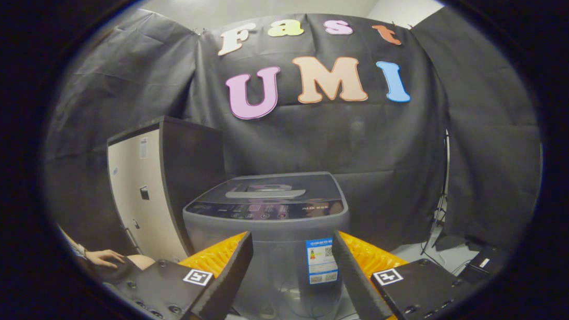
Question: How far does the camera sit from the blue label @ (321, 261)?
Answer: 253 mm

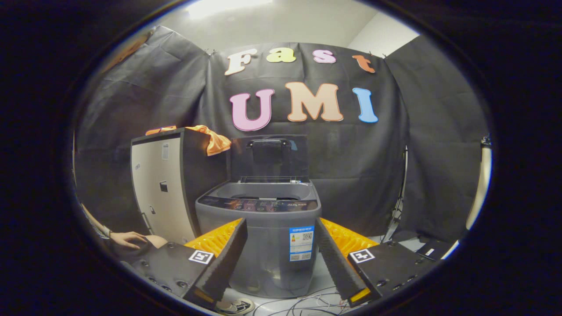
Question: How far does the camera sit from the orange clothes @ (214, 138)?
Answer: 486 mm

